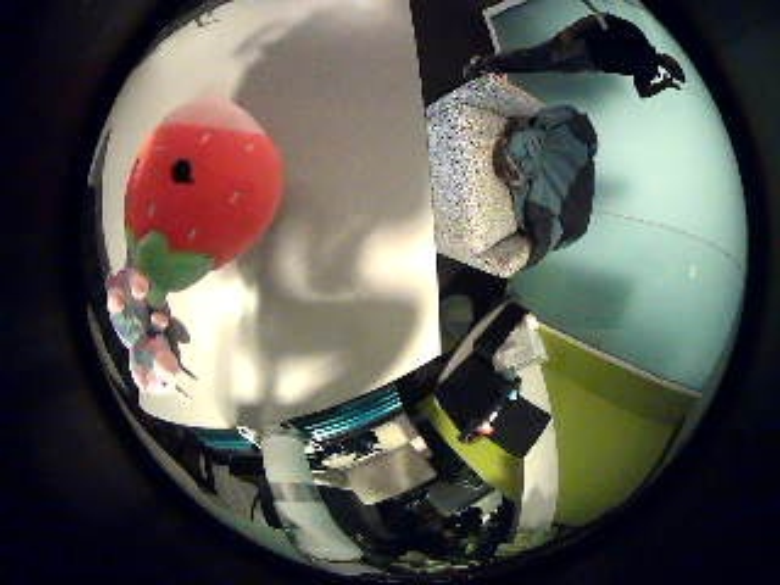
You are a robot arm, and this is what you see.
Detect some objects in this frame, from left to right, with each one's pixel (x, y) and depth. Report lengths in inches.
speckled armchair: [474, 215], 28.8 in
dark backpack: [547, 162], 29.9 in

